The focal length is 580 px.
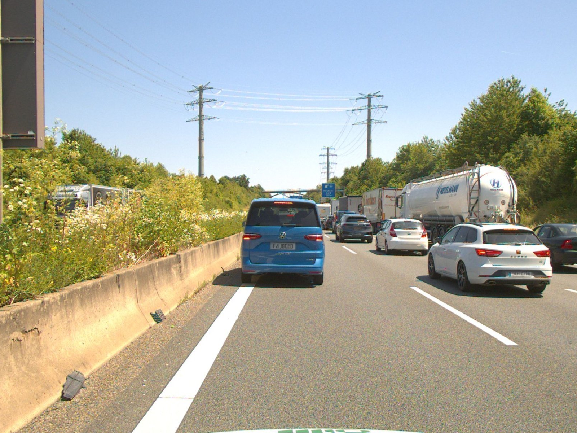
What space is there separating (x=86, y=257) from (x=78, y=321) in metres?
1.10

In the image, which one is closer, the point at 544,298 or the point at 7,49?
the point at 7,49

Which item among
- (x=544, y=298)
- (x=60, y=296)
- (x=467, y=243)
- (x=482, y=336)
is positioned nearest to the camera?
(x=60, y=296)

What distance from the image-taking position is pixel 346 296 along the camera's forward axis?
442 inches

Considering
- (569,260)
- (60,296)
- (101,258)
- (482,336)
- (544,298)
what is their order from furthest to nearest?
(569,260) > (544,298) > (482,336) > (101,258) > (60,296)

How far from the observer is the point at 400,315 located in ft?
30.1

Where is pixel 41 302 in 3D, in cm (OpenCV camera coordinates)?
(-205, 68, 486)

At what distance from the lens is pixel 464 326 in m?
8.37

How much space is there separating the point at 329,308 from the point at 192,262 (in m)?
3.49

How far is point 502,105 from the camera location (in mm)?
59371

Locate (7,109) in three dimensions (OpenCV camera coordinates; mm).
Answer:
(-2818, -1025, 5866)

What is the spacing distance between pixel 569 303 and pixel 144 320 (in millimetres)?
7717

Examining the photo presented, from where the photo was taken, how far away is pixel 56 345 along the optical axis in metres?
5.00

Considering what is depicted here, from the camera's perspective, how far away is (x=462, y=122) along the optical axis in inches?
2773

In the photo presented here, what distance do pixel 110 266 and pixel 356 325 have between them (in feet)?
11.5

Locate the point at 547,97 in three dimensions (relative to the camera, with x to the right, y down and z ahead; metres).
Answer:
(27.92, -12.20, 62.47)

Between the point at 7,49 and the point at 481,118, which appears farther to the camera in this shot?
the point at 481,118

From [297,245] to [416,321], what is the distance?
14.0 ft

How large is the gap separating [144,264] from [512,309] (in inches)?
243

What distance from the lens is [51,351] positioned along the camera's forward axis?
16.2 ft

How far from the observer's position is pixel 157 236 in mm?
9789

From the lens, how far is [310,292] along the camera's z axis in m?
11.8

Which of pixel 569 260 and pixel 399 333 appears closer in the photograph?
pixel 399 333
